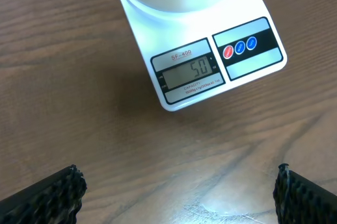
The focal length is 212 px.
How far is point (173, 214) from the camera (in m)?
0.215
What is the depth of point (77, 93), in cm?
23.3
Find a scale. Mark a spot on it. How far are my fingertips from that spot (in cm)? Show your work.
Where the fingertips would meet: pixel (178, 182), depth ≈ 9.5 cm
Scale: pixel (245, 16), depth ≈ 23.9 cm
Forward = object depth - fingertip depth = 23.9 - 9.5 = 14.4 cm
Right of the fingertips ≈ 7.4 cm
Down from the fingertips ≈ -13.7 cm
Total distance = sqrt(forward^2 + right^2 + down^2) = sqrt(14.4^2 + 7.4^2 + (-13.7)^2) = 21.2 cm
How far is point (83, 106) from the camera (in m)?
0.230
